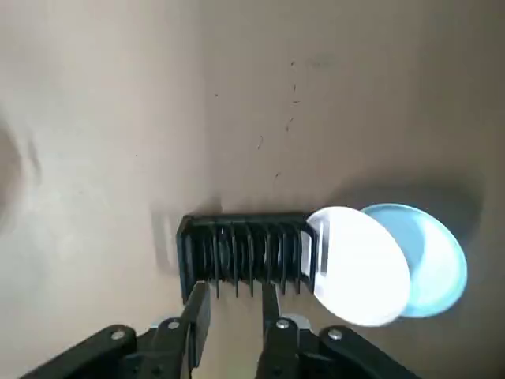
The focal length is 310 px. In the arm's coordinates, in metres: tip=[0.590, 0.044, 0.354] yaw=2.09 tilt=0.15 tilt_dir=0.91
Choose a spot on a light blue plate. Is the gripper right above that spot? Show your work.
Light blue plate: at (432, 250)
Where the gripper would land: (236, 169)
Gap right in the picture ≈ 0.296 m
Gap up in the picture ≈ -0.117 m
Picture right, in the arm's axes = (cos(yaw), sin(yaw)) = (cos(2.09), sin(2.09)) = (-0.496, 0.868)
Picture up, in the arm's axes = (-sin(yaw), cos(yaw)) = (-0.868, -0.496)
Move = gap right × picture right + gap up × picture up = 0.296 × (-0.496, 0.868) + (-0.117) × (-0.868, -0.496) = (-0.045, 0.315) m
Target = tip + move = (0.590, 0.044) + (-0.045, 0.315) = (0.545, 0.359) m
Length of the move = √((-0.045)² + 0.315²) = 0.318 m
Lined up (within 0.02 m)? 0.318 ≥ 0.02, so no
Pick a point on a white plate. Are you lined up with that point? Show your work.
White plate: at (361, 272)
Where the gripper would land: (236, 169)
Gap right in the picture ≈ 0.193 m
Gap up in the picture ≈ -0.154 m
Picture right, in the arm's axes = (cos(yaw), sin(yaw)) = (cos(2.09), sin(2.09)) = (-0.496, 0.868)
Picture up, in the arm's axes = (-sin(yaw), cos(yaw)) = (-0.868, -0.496)
Move = gap right × picture right + gap up × picture up = 0.193 × (-0.496, 0.868) + (-0.154) × (-0.868, -0.496) = (0.038, 0.244) m
Target = tip + move = (0.590, 0.044) + (0.038, 0.244) = (0.628, 0.288) m
Length of the move = √(0.038² + 0.244²) = 0.247 m
Lined up (within 0.02 m)? 0.247 ≥ 0.02, so no
